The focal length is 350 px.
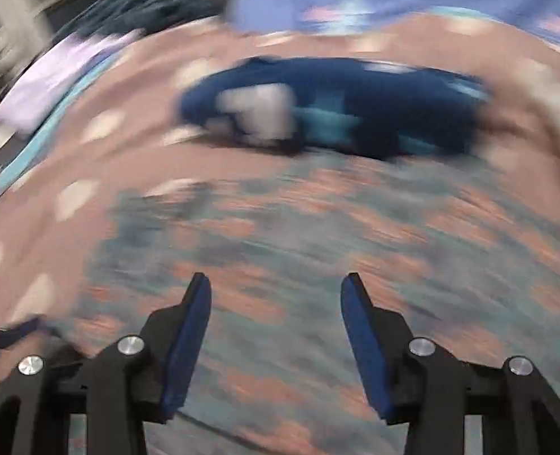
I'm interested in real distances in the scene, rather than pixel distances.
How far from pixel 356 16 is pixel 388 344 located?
0.810m

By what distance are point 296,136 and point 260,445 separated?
284 millimetres

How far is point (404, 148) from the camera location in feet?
0.939

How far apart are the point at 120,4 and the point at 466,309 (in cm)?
116.3

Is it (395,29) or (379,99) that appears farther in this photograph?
(395,29)

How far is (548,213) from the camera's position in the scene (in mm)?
204

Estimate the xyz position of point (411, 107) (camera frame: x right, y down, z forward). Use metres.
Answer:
(0.114, -0.101, 0.271)

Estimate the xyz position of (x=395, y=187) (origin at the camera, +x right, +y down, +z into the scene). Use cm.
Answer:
(9.2, -3.1, 26.6)

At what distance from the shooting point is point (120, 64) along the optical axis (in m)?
0.584

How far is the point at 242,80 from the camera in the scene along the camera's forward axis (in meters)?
0.375

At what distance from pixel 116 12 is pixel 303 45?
2.204 feet

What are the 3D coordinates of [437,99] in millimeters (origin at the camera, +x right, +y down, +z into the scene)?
(136, -107, 262)

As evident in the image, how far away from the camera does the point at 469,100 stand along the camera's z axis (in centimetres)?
26.2

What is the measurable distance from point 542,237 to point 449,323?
0.308 feet

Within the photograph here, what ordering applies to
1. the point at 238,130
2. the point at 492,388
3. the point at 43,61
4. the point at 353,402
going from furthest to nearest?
1. the point at 43,61
2. the point at 238,130
3. the point at 353,402
4. the point at 492,388

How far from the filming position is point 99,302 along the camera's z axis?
10.08 inches

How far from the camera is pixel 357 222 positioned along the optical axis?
0.825 ft

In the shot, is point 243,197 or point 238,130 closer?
point 243,197

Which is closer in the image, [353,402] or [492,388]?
[492,388]

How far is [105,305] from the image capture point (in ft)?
0.832

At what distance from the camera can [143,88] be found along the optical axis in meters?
0.567

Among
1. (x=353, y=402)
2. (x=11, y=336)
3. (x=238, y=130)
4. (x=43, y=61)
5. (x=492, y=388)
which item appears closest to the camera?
(x=492, y=388)

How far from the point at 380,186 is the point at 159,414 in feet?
0.796
